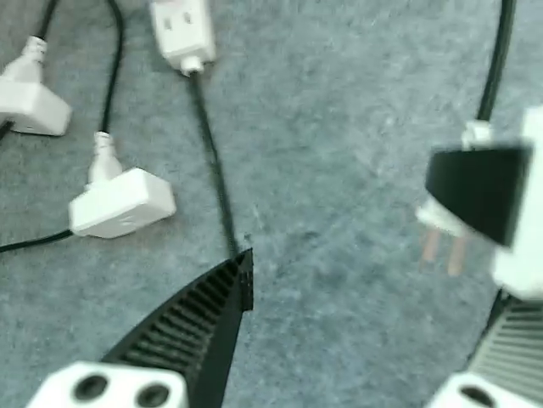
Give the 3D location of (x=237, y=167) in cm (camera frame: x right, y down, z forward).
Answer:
(-1.4, -1.7, 19.8)

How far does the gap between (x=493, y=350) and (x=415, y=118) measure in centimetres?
13.1

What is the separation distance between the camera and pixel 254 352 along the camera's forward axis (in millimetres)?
191

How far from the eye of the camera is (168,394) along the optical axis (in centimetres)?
7.2

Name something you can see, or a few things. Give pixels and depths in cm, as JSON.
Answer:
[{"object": "white outlet socket", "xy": [182, 29], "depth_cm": 19.8}, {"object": "white plug block", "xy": [123, 201], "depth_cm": 18.4}]

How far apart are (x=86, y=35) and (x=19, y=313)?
0.160 meters

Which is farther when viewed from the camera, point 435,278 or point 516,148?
point 435,278

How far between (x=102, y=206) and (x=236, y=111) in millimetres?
81

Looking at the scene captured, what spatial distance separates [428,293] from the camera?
7.22 inches

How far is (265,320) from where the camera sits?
0.192 meters

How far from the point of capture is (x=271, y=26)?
0.658ft

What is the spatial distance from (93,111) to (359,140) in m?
0.147

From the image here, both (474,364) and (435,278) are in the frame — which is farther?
(435,278)

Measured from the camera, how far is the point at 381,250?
0.187 metres

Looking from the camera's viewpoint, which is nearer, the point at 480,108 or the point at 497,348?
the point at 497,348

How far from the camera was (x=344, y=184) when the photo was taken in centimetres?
19.1

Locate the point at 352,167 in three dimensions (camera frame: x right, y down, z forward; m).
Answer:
(0.043, -0.016, 0.190)

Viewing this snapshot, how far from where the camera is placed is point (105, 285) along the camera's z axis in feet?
0.679
